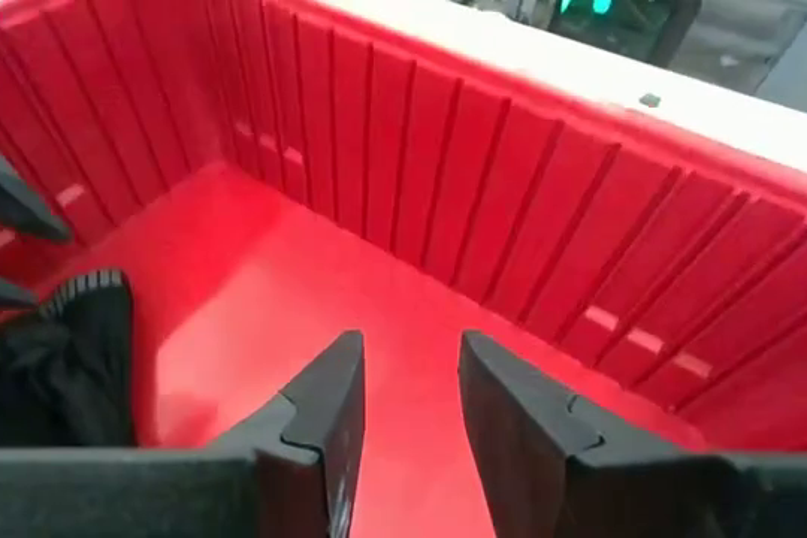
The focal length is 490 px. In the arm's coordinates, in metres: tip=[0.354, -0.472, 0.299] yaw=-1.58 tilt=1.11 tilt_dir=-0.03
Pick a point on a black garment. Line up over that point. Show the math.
Black garment: pixel (18, 383)
Going straight down, the gripper lands: below the picture
Gap right in the picture ≈ -0.239 m
Gap up in the picture ≈ 0.106 m
Picture right, in the arm's axes = (cos(yaw), sin(yaw)) = (cos(-1.58), sin(-1.58)) = (-0.009, -1.000)
Picture up, in the arm's axes = (-sin(yaw), cos(yaw)) = (1.000, -0.009)
Move = gap right * picture right + gap up * picture up = -0.239 * (-0.009, -1.000) + 0.106 * (1.000, -0.009) = (0.108, 0.238) m
New position = tip + move = (0.354, -0.472) + (0.108, 0.238) = (0.462, -0.234) m
Distance to move = sqrt(0.108^2 + 0.238^2) = 0.261 m
Lined up before moving (within 0.02 m)? 0.261 >= 0.02, so no
